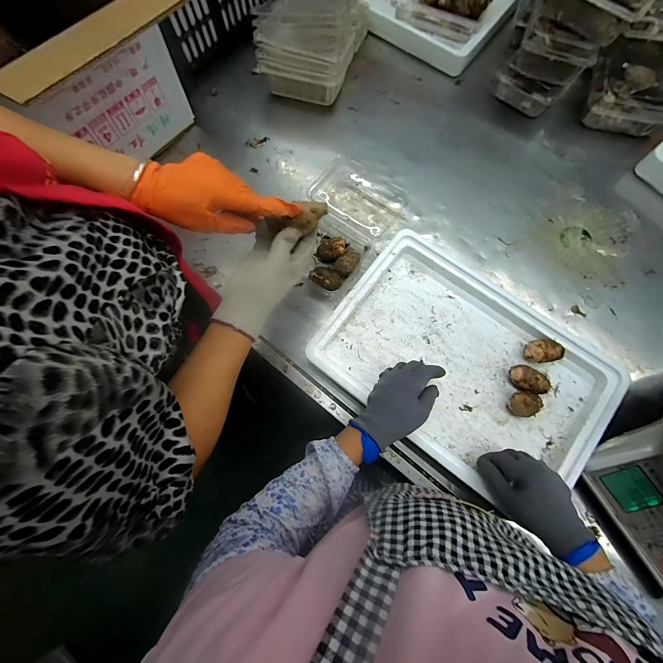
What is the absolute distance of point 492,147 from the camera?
2.371 ft

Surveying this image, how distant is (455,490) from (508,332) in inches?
11.27

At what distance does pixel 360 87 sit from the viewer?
769mm

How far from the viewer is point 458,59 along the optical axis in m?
0.732

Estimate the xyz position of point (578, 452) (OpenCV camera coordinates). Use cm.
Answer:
(38.0, 18.7, 49.9)

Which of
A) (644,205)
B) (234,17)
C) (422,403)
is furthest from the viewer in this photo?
(234,17)

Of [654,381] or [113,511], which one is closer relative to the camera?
[113,511]

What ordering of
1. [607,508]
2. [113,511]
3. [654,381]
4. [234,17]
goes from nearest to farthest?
[113,511] < [607,508] < [654,381] < [234,17]

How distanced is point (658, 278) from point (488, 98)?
521 millimetres

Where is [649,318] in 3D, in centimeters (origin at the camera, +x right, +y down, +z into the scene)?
(59.3, -2.4, 60.6)

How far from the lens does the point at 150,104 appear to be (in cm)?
63.0

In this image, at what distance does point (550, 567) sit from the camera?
25.8cm

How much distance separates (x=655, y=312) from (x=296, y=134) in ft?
2.660

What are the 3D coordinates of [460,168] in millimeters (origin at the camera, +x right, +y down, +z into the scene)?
(278, -353, 701)

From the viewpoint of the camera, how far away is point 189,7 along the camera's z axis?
2.172 ft

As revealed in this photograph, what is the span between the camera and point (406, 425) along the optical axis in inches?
16.87

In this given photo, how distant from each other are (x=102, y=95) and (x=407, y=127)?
59.0cm

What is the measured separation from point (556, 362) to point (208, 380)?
22.04 inches

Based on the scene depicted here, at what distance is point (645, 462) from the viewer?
466 mm

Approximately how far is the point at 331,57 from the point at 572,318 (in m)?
0.678

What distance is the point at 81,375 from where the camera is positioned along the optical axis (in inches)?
6.05

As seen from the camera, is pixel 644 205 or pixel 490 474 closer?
pixel 490 474

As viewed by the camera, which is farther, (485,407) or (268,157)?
(268,157)
